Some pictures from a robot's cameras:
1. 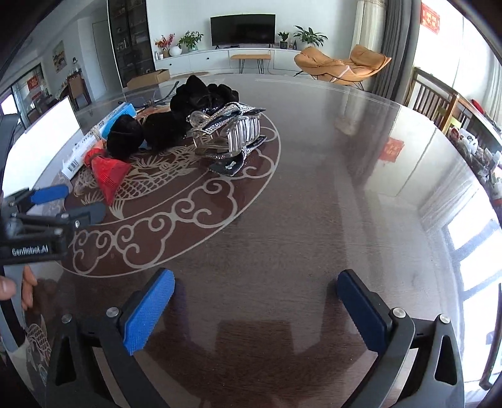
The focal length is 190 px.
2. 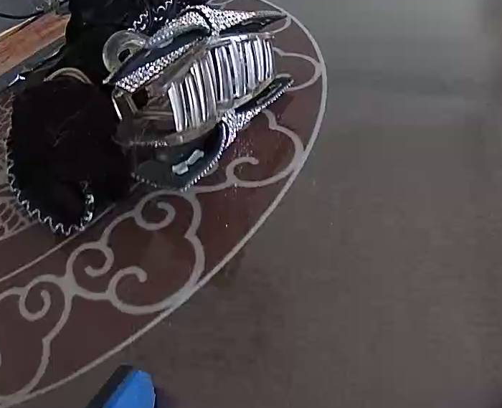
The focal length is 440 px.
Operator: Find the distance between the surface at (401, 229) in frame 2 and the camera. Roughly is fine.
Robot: 136 millimetres.
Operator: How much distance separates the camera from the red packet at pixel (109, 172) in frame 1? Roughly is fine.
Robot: 158 millimetres.
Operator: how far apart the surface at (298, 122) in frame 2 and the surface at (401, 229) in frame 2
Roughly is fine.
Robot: 68 millimetres.
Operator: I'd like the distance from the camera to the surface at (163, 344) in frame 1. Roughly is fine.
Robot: 92 millimetres.
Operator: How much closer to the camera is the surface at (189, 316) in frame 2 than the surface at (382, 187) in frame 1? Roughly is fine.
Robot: 23 millimetres.
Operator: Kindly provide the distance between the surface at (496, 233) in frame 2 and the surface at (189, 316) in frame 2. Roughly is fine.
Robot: 102 millimetres.
